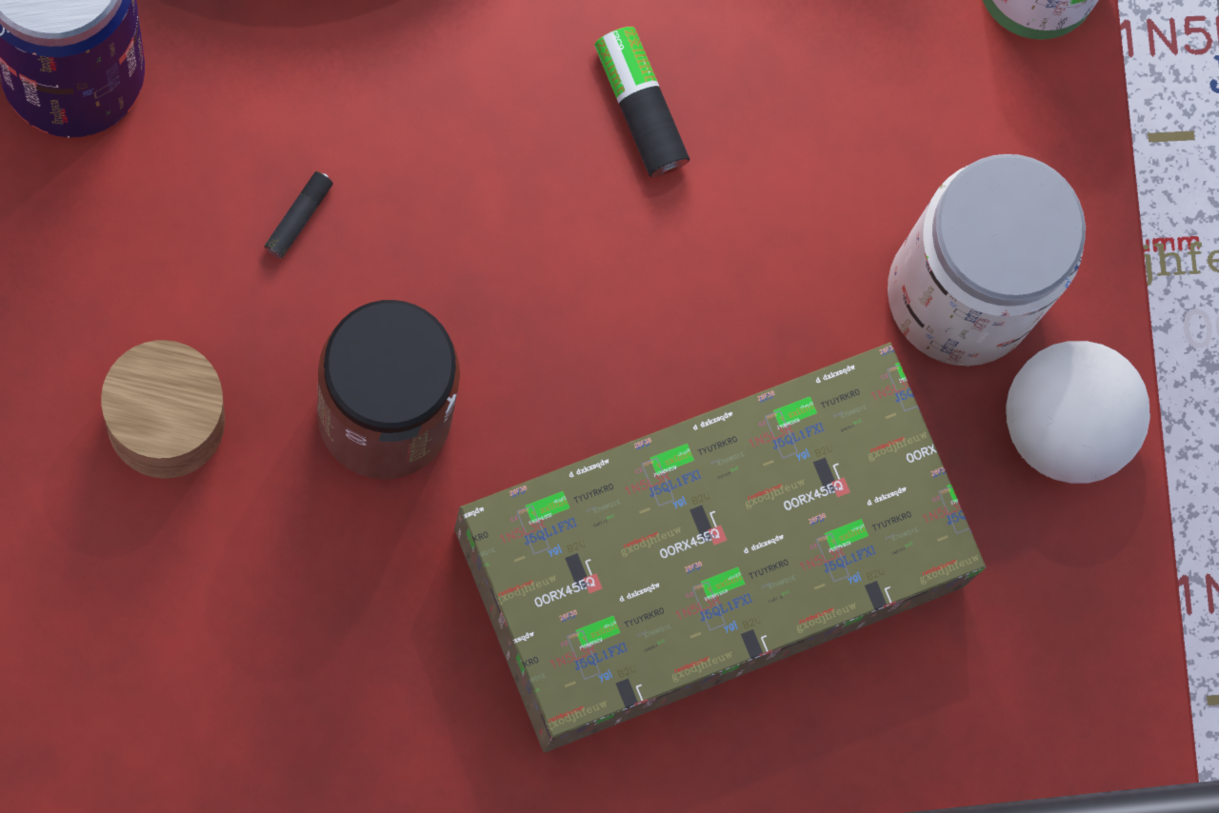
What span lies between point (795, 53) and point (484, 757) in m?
0.37

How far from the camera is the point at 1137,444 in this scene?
5.641 ft

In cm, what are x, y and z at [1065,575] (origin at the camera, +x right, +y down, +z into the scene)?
(21.5, 8.0, 175.2)

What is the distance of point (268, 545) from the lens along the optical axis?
5.656 feet

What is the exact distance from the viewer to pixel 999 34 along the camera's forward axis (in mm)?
1804

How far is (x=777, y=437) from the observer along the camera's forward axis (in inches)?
66.61

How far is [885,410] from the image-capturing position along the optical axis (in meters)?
1.70

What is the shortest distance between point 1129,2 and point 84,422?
39.30 inches

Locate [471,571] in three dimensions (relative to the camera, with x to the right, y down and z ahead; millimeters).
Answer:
(-64, 77, 1725)

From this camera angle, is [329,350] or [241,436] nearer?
[329,350]

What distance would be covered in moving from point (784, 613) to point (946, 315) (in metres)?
0.15

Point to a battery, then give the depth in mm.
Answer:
(298, 214), 1747 mm

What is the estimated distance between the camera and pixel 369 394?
5.331 feet

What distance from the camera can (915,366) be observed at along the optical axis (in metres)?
1.77

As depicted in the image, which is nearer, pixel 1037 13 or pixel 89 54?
pixel 89 54

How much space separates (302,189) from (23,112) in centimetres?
13.5

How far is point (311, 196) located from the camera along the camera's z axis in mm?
1749
